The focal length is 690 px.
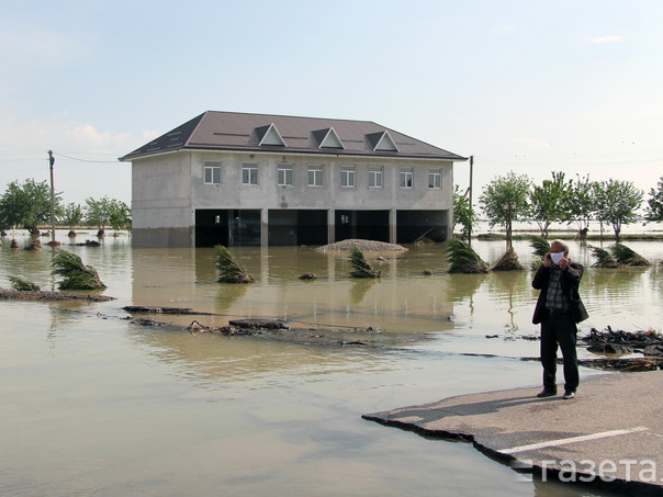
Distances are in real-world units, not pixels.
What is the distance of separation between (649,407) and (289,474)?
369cm

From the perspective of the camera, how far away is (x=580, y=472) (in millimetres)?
5235

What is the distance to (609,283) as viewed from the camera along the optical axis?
21999 millimetres

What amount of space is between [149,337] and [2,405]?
441cm

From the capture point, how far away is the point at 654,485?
4874 millimetres

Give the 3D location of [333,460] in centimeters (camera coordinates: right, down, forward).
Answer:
(1, 180, 586)

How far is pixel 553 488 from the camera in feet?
17.0

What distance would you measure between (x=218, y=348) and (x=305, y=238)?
130ft

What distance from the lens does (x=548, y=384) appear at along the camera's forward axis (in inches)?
296

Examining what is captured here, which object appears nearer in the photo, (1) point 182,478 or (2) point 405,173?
(1) point 182,478

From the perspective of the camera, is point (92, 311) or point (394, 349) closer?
point (394, 349)

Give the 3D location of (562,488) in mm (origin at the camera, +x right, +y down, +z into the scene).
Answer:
(1745, 1815, 5175)

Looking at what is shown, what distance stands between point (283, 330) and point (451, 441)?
6.65 meters

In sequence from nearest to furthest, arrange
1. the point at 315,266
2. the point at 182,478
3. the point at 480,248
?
the point at 182,478 → the point at 315,266 → the point at 480,248

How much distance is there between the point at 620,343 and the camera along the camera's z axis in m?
10.6

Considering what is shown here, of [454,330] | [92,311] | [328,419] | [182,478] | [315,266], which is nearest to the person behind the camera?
[182,478]

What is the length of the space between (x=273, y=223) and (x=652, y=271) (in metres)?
27.8

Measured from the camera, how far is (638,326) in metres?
13.0

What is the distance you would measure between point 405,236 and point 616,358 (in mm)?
44524

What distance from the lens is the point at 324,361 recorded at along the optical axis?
9956 mm

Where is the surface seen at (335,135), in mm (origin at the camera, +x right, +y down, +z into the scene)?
(272, -8001, 48720)

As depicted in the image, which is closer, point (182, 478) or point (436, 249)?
point (182, 478)

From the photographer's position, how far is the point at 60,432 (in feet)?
22.1
